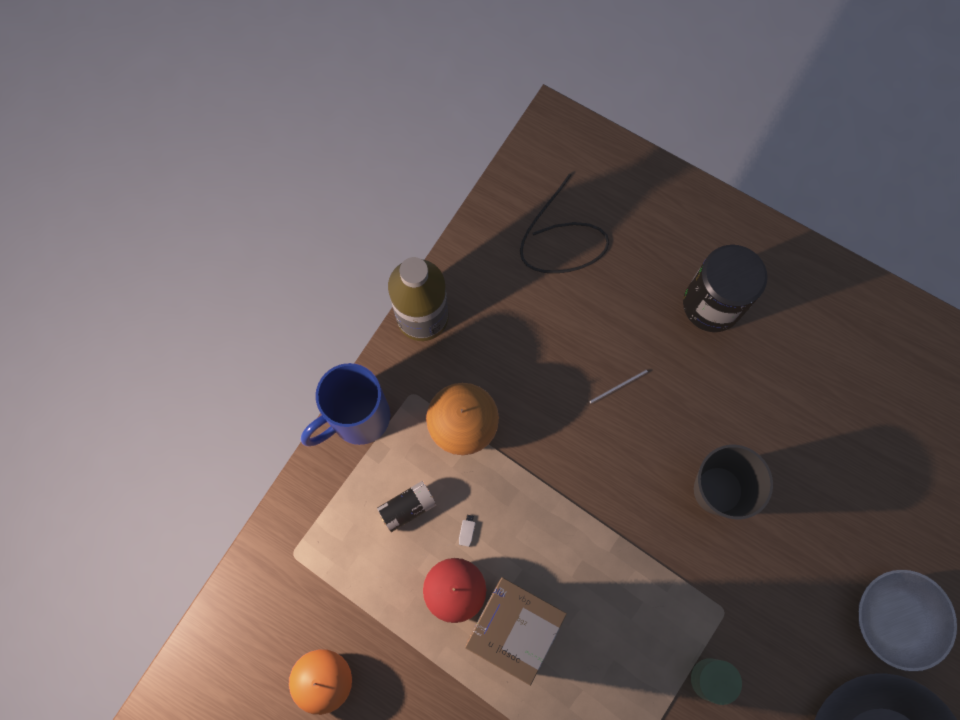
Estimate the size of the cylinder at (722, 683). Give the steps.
Real size ≈ 5.1 cm
Edges: (692, 673), (740, 689)
Size in pixels = √((740 − 692)² + (689 − 673)²) = 51 px
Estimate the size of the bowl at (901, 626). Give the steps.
Real size ≈ 10.4 cm
Edges: (875, 653), (940, 588)
Size in pixels = √((940 − 875)² + (653 − 588)²) = 92 px
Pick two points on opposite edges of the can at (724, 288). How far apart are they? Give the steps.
Real size ≈ 7.2 cm
Edges: (700, 267), (748, 309)
Size in pixels = √((748 − 700)² + (309 − 267)²) = 64 px
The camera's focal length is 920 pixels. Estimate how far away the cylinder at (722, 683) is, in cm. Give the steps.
Distance = focal length × real size ÷ size in pixels = 920 × 5.1 ÷ 51 = 92.0 cm
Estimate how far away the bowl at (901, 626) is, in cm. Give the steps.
Distance = focal length × real size ÷ size in pixels = 920 × 10.4 ÷ 92 = 104.0 cm
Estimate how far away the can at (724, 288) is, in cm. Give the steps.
Distance = focal length × real size ÷ size in pixels = 920 × 7.2 ÷ 64 = 103.5 cm
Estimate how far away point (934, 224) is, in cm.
183.1
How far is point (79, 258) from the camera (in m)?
1.812
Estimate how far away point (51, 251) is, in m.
1.816
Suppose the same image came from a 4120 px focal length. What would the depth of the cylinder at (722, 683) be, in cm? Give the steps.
Distance = focal length × real size ÷ size in pixels = 4120 × 5.1 ÷ 51 = 412.0 cm
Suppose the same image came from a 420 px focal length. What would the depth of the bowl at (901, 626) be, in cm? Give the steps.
Distance = focal length × real size ÷ size in pixels = 420 × 10.4 ÷ 92 = 47.5 cm
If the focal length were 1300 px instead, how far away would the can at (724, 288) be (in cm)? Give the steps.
Distance = focal length × real size ÷ size in pixels = 1300 × 7.2 ÷ 64 = 146.2 cm
